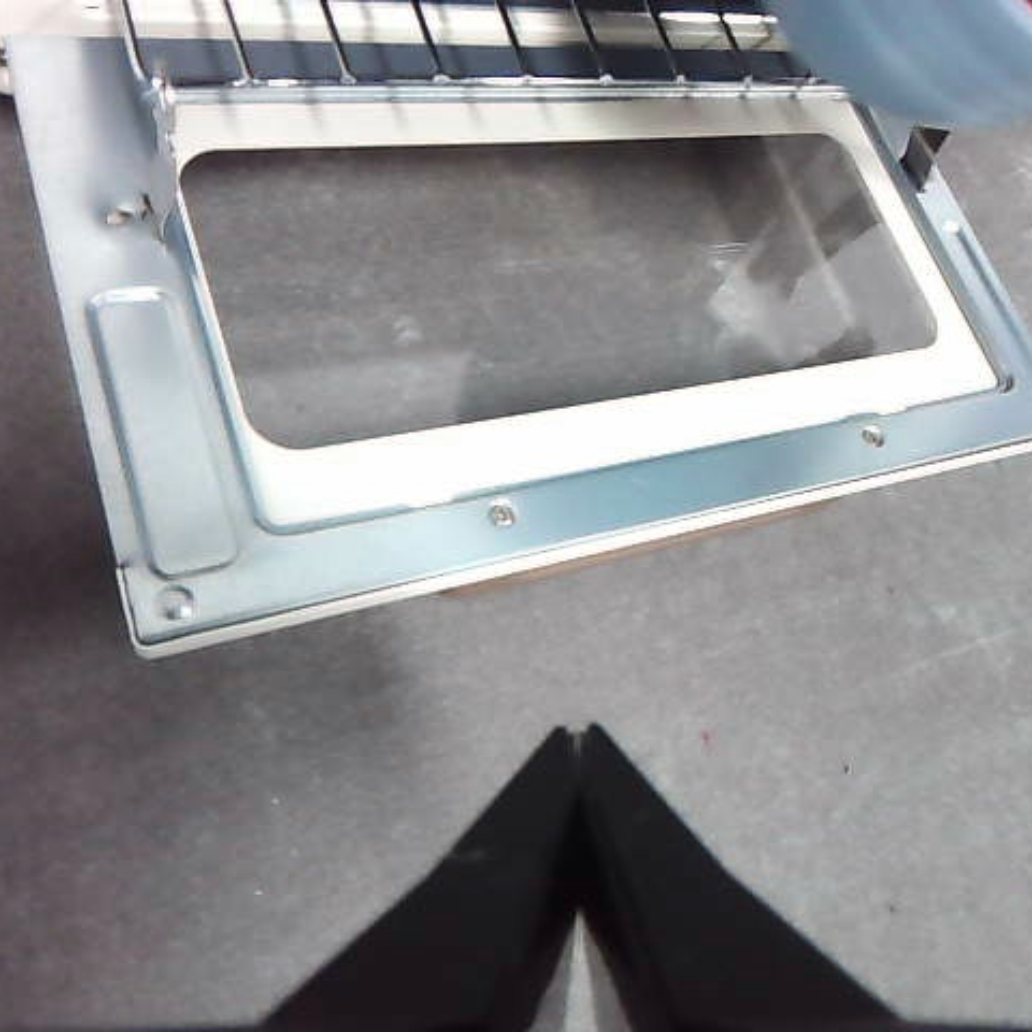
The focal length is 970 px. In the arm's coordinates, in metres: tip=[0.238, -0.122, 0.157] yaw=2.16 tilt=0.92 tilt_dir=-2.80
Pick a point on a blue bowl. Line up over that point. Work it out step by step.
Blue bowl: at (938, 63)
Spot straight below the gripper: (407, 912)
Gap right in the picture ≈ 0.088 m
Gap up in the picture ≈ 0.172 m
Picture right, in the arm's axes = (cos(yaw), sin(yaw)) = (cos(2.16), sin(2.16)) = (-0.556, 0.831)
Picture up, in the arm's axes = (-sin(yaw), cos(yaw)) = (-0.831, -0.556)
Move = gap right × picture right + gap up × picture up = 0.088 × (-0.556, 0.831) + 0.172 × (-0.831, -0.556) = (-0.192, -0.023) m
New position = tip + move = (0.238, -0.122) + (-0.192, -0.023) = (0.046, -0.145) m
Distance to move = √((-0.192)² + (-0.023)²) = 0.193 m
Lined up before the move (within 0.02 m)? 0.193 ≥ 0.02, so no
